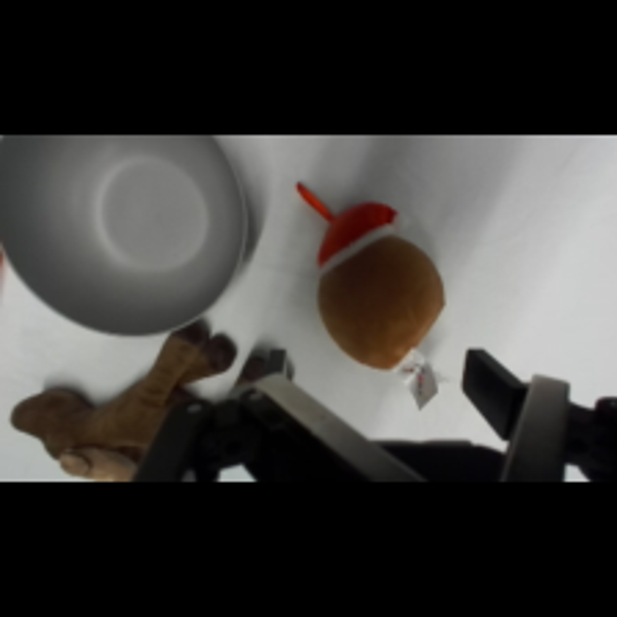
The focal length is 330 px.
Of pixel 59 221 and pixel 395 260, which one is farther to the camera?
pixel 59 221

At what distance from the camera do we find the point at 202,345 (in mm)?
300

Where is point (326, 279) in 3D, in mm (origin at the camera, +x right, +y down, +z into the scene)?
(13, -26, 257)

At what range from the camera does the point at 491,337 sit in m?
0.338

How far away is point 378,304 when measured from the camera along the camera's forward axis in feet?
0.752

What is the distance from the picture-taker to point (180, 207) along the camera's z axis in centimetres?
28.2

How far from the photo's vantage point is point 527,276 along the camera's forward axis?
1.064 feet

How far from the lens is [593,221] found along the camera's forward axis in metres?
0.315

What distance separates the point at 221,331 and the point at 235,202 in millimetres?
121

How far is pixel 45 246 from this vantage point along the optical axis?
0.837 feet

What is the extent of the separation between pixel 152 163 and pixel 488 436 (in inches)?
16.81

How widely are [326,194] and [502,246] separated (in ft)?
0.572

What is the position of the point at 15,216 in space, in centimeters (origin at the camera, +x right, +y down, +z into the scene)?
(-21.1, -6.9, 23.9)

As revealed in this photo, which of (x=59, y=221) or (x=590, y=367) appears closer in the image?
(x=59, y=221)

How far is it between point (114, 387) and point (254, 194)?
0.746 ft

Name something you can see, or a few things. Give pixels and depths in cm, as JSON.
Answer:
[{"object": "potato", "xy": [381, 301], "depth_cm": 22.8}]

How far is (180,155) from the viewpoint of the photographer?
0.270 metres

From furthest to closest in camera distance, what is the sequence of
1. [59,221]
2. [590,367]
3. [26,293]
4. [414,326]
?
[590,367]
[26,293]
[59,221]
[414,326]
